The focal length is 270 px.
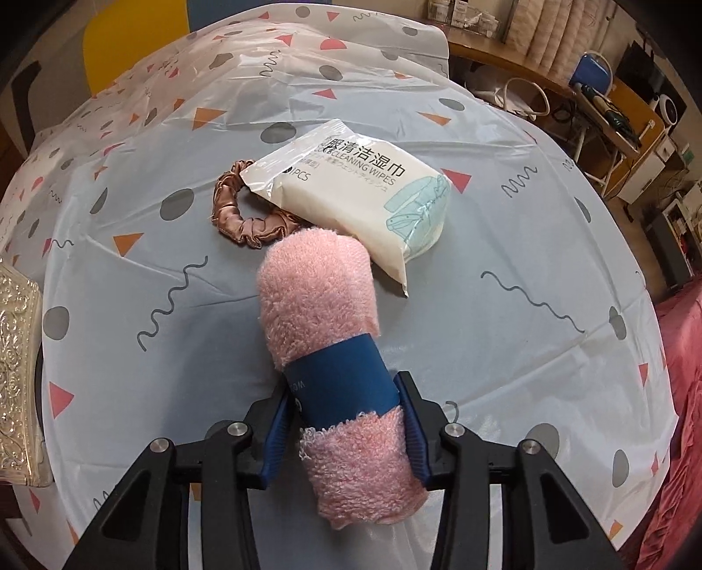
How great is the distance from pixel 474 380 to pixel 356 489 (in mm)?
86

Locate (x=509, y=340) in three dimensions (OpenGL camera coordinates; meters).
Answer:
(0.095, -0.020, -0.134)

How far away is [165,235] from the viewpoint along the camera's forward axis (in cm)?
15.6

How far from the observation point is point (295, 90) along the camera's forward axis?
0.21 m

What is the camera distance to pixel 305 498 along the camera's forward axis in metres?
0.10

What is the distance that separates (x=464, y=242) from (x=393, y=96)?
203 millimetres

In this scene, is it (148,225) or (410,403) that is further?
(148,225)

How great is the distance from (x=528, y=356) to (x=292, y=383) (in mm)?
132

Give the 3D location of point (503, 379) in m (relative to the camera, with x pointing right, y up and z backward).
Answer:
(0.087, -0.040, -0.127)

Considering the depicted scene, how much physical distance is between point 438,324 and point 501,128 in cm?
25.3

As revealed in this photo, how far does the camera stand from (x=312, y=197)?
0.427ft

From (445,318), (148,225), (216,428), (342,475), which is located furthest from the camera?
(148,225)

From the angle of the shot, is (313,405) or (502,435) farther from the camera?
(502,435)

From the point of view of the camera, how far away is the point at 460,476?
5.5cm

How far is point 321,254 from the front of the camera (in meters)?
0.10

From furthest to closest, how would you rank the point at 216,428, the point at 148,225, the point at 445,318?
the point at 148,225 → the point at 445,318 → the point at 216,428

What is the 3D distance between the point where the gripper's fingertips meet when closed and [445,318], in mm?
62

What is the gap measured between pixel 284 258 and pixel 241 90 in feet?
0.74

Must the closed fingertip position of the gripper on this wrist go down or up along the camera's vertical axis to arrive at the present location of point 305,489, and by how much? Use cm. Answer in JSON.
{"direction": "down", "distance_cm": 5.1}

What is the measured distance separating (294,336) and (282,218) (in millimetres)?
83

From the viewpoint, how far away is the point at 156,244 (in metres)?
0.15

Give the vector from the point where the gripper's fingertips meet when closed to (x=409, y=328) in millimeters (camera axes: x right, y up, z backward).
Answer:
(32, 25, -7)

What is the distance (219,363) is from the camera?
0.419 feet

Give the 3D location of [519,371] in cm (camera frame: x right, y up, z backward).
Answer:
(10.0, -3.7, -12.8)

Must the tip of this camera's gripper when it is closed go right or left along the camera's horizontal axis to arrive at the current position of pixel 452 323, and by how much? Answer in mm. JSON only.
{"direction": "right", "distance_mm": 57}

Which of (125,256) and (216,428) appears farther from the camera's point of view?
(125,256)

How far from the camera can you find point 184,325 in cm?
13.4
